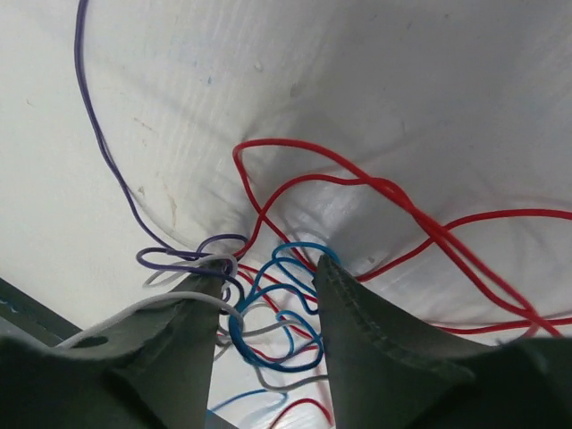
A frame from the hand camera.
Is pixel (255,309) more than 30 cm from where the picture was taken? Return a boolean. -> false
Work out how far pixel (461,111) is from the camera's viewpoint. (in centimeters) No need to be exact. -> 10
Pixel (108,197) farther than pixel (523,223) by? (in centimeters) No need to be exact. -> 7
Identify whichever of pixel (151,400) and pixel (522,289) lies farther from the camera. -> pixel (522,289)
